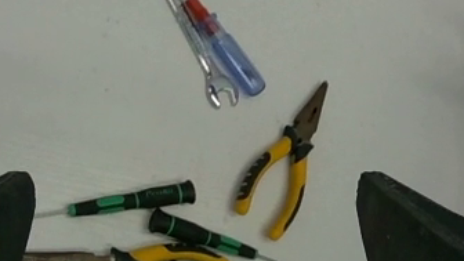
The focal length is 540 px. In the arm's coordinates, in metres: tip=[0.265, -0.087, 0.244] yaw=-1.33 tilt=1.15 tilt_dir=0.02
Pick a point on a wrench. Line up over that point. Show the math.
Wrench: at (173, 6)
Where the gripper would land: (46, 216)
Offset right in the picture ≈ 0.096 m
Offset up in the picture ≈ 0.179 m
Picture right, in the arm's axes = (cos(yaw), sin(yaw)) = (cos(-1.33), sin(-1.33)) = (0.238, -0.971)
Picture up, in the arm's axes = (-sin(yaw), cos(yaw)) = (0.971, 0.238)
Move = offset right × picture right + offset up × picture up = 0.096 × (0.238, -0.971) + 0.179 × (0.971, 0.238) = (0.197, -0.051) m
New position = tip + move = (0.265, -0.087) + (0.197, -0.051) = (0.462, -0.138) m
Distance to move = √(0.197² + (-0.051)²) = 0.203 m
Lined up before moving (within 0.02 m)? 0.203 ≥ 0.02, so no
